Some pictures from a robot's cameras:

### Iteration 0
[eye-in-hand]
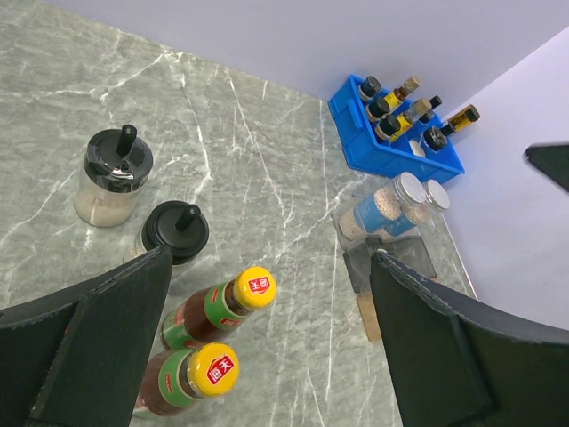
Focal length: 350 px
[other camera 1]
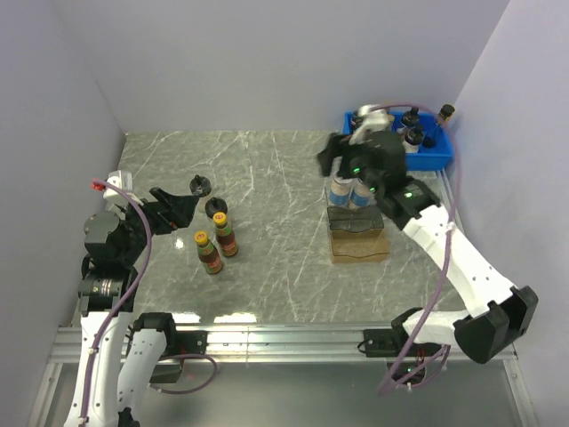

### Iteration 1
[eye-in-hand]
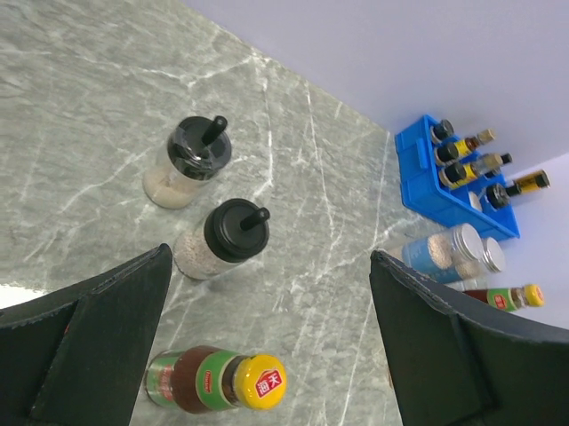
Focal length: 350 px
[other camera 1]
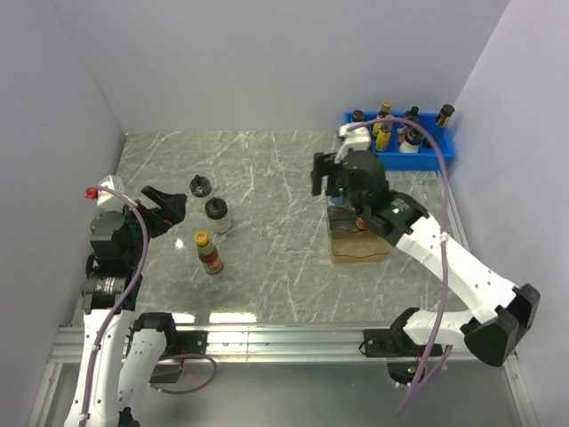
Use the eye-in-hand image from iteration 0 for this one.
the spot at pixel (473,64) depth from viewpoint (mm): 807
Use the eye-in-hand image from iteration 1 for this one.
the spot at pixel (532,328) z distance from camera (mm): 68
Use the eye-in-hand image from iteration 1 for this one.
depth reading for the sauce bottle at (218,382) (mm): 232
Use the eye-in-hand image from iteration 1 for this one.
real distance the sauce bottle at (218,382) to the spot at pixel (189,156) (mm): 203
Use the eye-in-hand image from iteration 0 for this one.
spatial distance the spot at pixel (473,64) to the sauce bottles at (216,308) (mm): 840
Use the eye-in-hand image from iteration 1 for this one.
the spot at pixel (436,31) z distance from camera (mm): 586
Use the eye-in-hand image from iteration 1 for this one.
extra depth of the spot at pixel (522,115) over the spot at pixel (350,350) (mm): 236
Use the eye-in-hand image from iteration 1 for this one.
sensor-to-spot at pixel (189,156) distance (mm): 333
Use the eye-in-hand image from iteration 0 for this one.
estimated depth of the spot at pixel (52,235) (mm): 377
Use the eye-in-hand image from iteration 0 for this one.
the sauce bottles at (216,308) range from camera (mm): 292
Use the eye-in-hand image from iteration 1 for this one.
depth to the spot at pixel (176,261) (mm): 397
